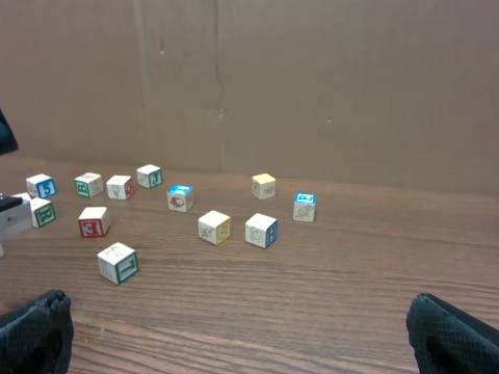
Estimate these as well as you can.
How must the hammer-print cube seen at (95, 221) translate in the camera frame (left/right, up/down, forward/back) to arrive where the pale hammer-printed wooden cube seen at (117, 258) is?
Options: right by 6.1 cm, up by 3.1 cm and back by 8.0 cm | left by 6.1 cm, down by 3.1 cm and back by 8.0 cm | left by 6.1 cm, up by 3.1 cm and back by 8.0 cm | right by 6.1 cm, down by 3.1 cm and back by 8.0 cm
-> right by 6.1 cm, down by 3.1 cm and back by 8.0 cm
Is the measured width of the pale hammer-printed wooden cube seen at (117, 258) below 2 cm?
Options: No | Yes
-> No
